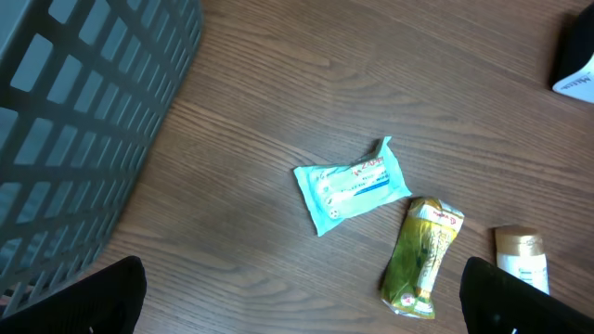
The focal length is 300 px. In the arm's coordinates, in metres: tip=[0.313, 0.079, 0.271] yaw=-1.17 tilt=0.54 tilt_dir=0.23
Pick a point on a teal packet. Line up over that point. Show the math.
Teal packet: at (345, 190)
Where the gripper would land: (273, 212)
Error right in the picture: about 0.082 m
Error up in the picture: about 0.028 m
Picture right, in the arm's axes = (cos(yaw), sin(yaw)) = (cos(-1.17), sin(-1.17)) = (0.390, -0.921)
Picture up, in the arm's axes = (-sin(yaw), cos(yaw)) = (0.921, 0.390)
Move = error right * picture right + error up * picture up = 0.082 * (0.390, -0.921) + 0.028 * (0.921, 0.390) = (0.058, -0.065) m
Target = tip + move = (0.313, 0.079) + (0.058, -0.065) = (0.371, 0.014) m
Length of the move = sqrt(0.058^2 + (-0.065)^2) = 0.087 m
Already lined up (within 0.02 m)? 0.087 >= 0.02, so no
